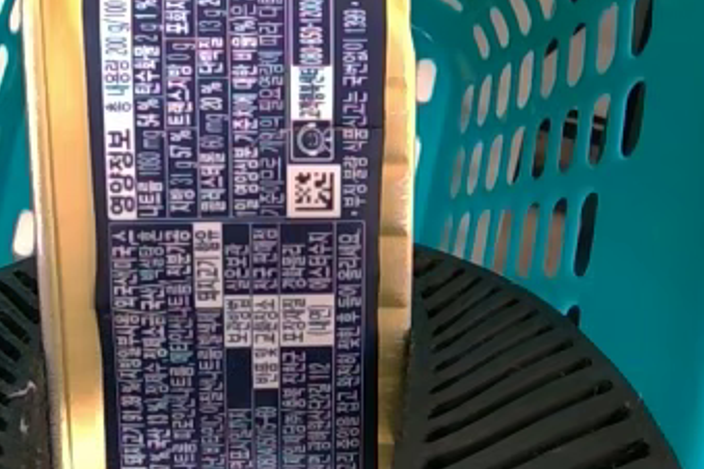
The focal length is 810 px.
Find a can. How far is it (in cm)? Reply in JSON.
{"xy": [223, 73], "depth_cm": 10.2}
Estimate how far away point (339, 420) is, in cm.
11.1
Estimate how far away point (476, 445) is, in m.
0.093
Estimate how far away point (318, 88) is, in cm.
10.3
